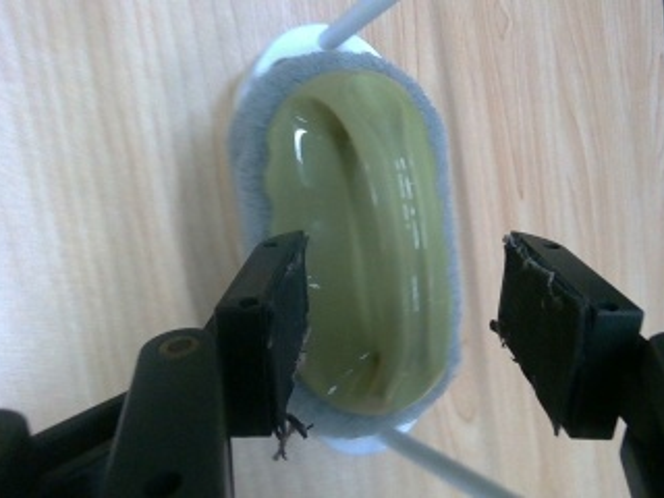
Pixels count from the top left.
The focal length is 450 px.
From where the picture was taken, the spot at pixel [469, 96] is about 0.239 meters away.
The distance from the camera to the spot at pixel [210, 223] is 0.174 meters.
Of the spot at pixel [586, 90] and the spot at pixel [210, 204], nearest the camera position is the spot at pixel [210, 204].
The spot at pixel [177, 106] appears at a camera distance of 0.167 meters.
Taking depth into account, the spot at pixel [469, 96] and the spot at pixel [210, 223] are 0.155 meters apart.
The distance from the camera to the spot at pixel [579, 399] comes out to 0.074 meters.
